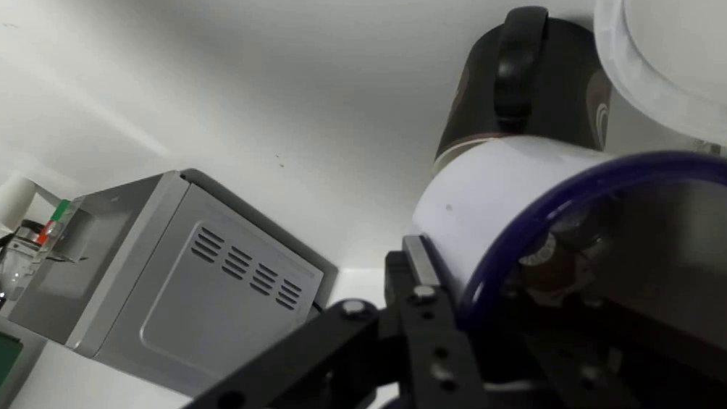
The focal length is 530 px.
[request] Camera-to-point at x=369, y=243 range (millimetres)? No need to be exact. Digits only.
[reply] 626
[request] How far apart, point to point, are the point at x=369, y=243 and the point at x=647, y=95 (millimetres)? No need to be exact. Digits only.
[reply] 484
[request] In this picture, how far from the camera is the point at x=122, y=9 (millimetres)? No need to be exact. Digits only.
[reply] 415
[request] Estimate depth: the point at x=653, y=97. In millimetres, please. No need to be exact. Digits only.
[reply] 156
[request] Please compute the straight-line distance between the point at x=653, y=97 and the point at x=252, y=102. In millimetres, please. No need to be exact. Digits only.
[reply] 362
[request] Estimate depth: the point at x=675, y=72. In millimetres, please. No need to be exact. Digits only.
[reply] 158
